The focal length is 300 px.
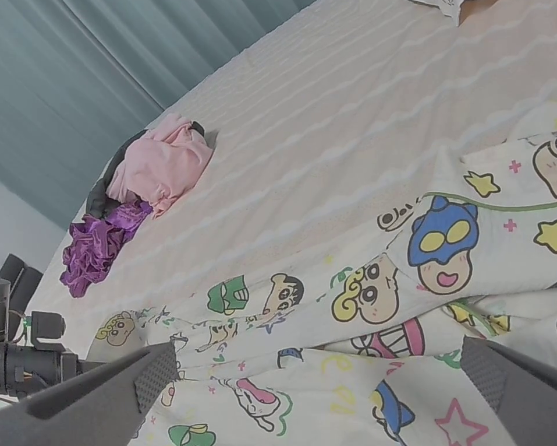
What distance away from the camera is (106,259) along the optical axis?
0.578 meters

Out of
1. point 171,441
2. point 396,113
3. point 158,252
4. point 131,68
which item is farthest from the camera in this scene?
point 131,68

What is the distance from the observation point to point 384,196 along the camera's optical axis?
24.7 cm

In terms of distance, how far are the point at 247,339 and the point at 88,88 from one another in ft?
6.375

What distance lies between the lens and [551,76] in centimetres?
18.8

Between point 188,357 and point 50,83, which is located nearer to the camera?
point 188,357

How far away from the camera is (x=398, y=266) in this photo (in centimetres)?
16.1

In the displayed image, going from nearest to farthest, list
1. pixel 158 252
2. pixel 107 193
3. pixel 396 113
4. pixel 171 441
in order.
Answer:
pixel 171 441 < pixel 396 113 < pixel 158 252 < pixel 107 193

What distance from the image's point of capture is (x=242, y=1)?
1.249 m

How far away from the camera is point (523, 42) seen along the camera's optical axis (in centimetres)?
22.9

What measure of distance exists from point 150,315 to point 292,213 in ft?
0.712

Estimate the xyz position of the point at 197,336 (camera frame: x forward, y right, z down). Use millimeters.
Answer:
(265, -75, 102)

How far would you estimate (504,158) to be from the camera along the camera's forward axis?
0.148 metres

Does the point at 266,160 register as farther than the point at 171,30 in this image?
No

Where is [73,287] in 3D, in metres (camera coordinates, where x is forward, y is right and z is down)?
(0.595, -0.450, 0.146)

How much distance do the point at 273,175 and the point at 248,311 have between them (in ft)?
0.591

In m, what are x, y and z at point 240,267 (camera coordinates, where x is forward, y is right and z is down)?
(0.315, -0.040, 0.046)

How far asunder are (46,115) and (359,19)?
6.716ft

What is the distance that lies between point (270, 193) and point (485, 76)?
10.81 inches

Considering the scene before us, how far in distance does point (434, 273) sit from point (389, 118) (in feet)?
0.695

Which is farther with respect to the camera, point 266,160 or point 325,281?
point 266,160

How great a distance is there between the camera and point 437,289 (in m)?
0.144

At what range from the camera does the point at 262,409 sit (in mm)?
192
